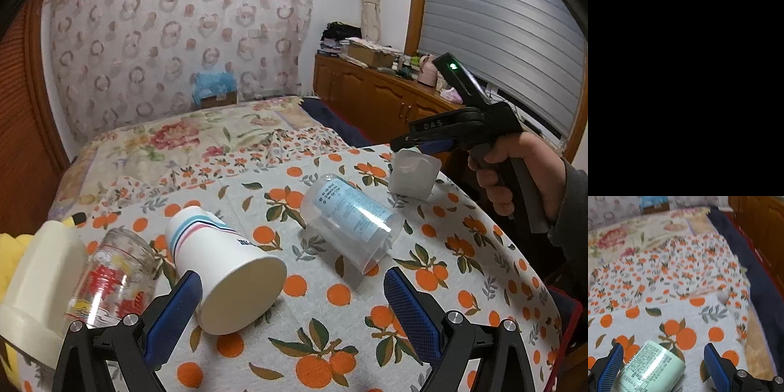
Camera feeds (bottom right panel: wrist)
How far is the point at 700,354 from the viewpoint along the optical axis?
14.4cm

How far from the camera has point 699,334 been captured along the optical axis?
6.23 inches

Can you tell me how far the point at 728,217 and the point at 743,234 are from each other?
0.748 feet

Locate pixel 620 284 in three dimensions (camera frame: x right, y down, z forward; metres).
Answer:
(-0.285, -0.047, 0.567)

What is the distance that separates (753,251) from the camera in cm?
68.0

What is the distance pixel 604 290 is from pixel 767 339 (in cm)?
69.8

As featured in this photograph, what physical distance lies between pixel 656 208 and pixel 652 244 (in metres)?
0.970

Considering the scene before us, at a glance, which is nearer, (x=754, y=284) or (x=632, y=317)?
(x=632, y=317)

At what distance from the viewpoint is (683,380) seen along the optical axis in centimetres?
12.8

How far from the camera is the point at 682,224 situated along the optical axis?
0.872 meters

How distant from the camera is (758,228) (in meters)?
1.174

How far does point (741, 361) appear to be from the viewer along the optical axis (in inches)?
5.32

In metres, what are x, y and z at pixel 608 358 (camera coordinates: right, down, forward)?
(-0.054, 0.044, 0.078)

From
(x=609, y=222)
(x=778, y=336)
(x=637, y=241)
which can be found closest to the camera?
(x=778, y=336)

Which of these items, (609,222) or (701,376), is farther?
(609,222)

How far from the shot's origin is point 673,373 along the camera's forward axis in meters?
0.097

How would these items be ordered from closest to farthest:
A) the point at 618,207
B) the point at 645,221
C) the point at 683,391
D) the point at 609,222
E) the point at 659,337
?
the point at 683,391, the point at 659,337, the point at 645,221, the point at 618,207, the point at 609,222

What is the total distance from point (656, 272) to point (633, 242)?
0.367m

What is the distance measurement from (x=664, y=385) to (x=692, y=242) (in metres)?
0.721

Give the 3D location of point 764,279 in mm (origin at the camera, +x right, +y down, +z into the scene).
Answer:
(363, -73, 564)

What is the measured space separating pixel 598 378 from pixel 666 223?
1.005m

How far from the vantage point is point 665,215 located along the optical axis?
3.276 ft

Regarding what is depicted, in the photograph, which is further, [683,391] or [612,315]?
[612,315]
